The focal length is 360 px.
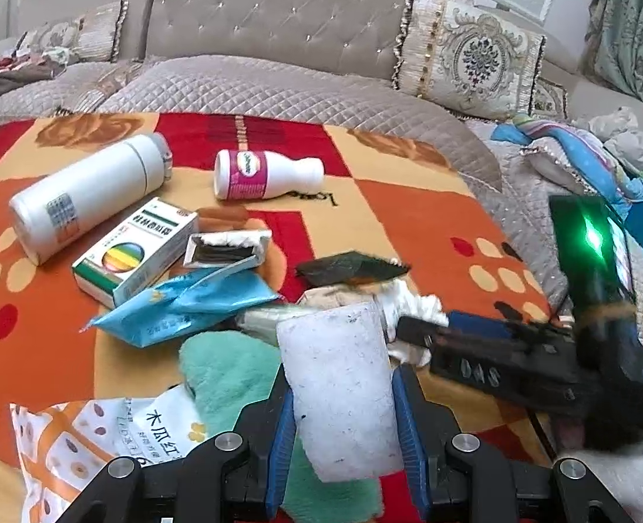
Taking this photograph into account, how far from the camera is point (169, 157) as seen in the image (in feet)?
1.073

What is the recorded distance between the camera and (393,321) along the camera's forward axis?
0.226 meters

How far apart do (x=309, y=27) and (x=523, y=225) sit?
1.137 metres

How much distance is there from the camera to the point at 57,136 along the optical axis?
0.419m

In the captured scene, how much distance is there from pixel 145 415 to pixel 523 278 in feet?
1.250

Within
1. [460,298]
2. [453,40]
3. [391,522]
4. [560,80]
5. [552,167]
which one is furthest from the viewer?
[560,80]

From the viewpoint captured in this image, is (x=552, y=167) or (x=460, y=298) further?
(x=552, y=167)

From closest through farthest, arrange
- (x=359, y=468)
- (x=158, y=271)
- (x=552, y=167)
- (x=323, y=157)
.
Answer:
(x=359, y=468), (x=158, y=271), (x=323, y=157), (x=552, y=167)

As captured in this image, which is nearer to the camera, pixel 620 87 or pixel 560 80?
pixel 620 87

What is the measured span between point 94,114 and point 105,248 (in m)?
0.407

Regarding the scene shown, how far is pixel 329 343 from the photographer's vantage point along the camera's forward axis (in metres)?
0.101

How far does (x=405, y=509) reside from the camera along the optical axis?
0.167 metres

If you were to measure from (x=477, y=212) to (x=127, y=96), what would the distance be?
1039mm

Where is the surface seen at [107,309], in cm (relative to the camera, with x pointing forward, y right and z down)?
(23.2, -15.8, 3.2)

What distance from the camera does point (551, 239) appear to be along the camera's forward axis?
931 millimetres

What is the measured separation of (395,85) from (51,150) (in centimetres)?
136.3

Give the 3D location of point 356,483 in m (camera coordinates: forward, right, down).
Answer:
(0.146, 0.015, 0.103)

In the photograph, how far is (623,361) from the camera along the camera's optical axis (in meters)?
0.107

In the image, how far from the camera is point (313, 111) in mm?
1022

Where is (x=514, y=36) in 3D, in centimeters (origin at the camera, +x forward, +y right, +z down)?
(121.3, 82.4, -102.3)

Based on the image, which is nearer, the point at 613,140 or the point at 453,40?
the point at 613,140

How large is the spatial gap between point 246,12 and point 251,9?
0.064 ft

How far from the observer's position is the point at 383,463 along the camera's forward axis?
0.100 metres
